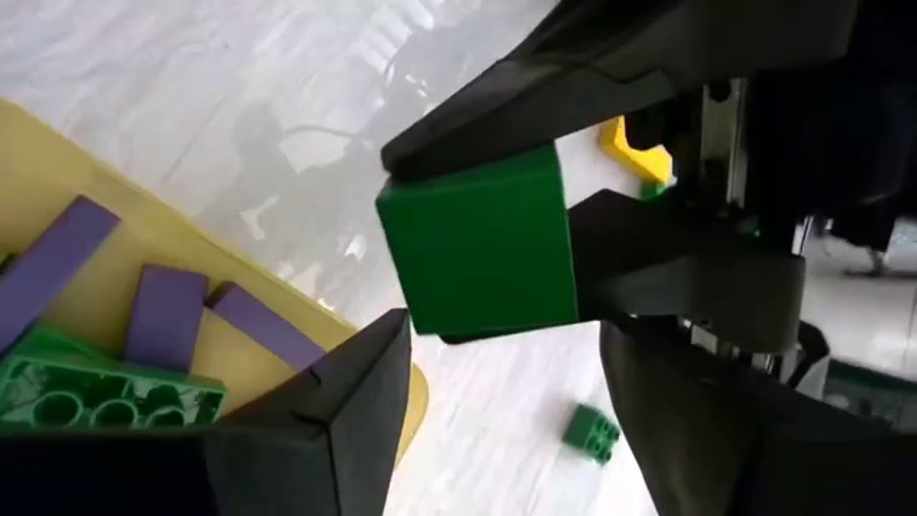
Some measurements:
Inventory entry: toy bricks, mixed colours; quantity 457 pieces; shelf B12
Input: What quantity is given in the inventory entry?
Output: 457 pieces
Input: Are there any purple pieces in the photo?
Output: Yes, there are several purple pieces on the left side.
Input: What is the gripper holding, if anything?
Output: A green block
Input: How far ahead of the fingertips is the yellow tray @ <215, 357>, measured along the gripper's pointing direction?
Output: 9 centimeters
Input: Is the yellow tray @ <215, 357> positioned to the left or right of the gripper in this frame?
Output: left
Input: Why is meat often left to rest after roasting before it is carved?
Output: Resting helps the meat hold on to its juices when it is cut.
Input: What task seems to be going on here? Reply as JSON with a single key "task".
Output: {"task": "picking up toy blocks and sorting or moving them"}
